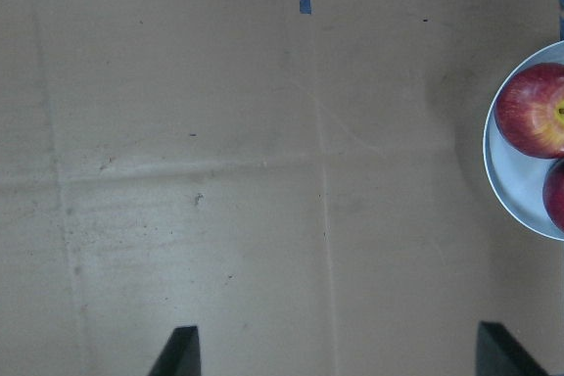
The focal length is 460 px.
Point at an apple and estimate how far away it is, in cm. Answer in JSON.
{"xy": [548, 112], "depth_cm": 35.1}
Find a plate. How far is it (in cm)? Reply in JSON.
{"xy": [516, 175], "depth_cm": 41.7}
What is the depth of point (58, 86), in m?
0.42
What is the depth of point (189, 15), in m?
0.42
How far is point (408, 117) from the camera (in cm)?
42.3
